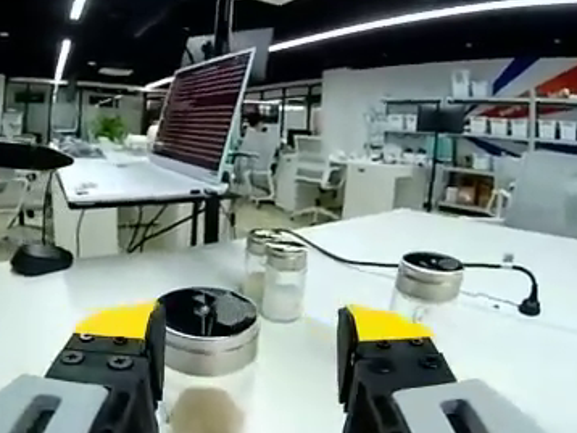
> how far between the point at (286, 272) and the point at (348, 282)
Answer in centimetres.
Close to 17.4 cm.
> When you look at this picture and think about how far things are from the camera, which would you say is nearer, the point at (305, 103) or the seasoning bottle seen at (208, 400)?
The seasoning bottle seen at (208, 400), by the look of it.
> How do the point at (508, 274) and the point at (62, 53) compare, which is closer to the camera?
The point at (508, 274) is in front.
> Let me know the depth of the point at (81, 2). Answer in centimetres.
289.9 cm, roughly.
